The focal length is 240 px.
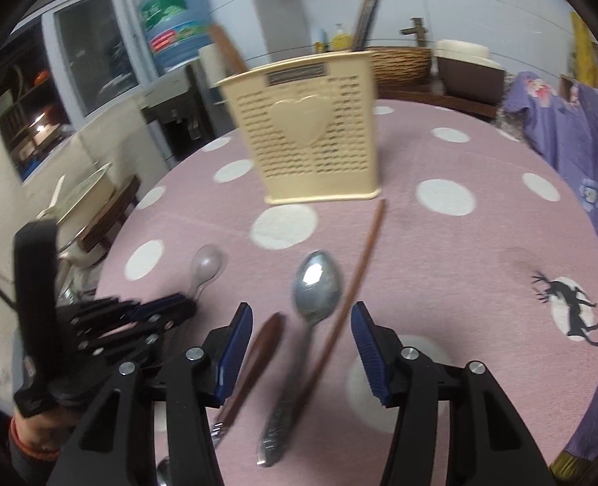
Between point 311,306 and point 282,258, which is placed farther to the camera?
point 282,258

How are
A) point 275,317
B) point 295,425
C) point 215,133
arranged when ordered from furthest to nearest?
point 215,133 → point 275,317 → point 295,425

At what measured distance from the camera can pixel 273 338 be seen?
16.4 centimetres

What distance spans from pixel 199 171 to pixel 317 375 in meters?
0.41

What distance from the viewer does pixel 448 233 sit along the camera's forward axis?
0.646 feet

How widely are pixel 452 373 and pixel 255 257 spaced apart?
19.6cm

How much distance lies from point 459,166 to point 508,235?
0.13 metres

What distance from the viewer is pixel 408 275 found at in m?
0.18

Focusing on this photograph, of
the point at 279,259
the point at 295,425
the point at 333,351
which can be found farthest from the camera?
the point at 279,259

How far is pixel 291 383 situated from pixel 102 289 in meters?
0.30

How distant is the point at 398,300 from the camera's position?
0.17 metres

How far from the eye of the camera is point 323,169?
0.24 meters

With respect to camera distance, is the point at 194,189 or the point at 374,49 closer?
the point at 194,189

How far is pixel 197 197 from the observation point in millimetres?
347

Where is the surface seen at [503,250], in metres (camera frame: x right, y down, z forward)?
(0.193, 0.006, 0.166)

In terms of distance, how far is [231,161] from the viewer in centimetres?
41.1

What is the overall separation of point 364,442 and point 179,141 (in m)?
1.15

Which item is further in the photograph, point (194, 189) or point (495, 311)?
point (194, 189)

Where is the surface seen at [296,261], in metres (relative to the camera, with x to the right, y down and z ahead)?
(-0.002, 0.017, 0.217)

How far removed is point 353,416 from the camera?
118 millimetres

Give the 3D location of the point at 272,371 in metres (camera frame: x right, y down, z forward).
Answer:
(-0.019, 0.090, 0.151)

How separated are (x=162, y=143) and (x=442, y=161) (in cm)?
110.2

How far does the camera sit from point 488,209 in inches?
8.02
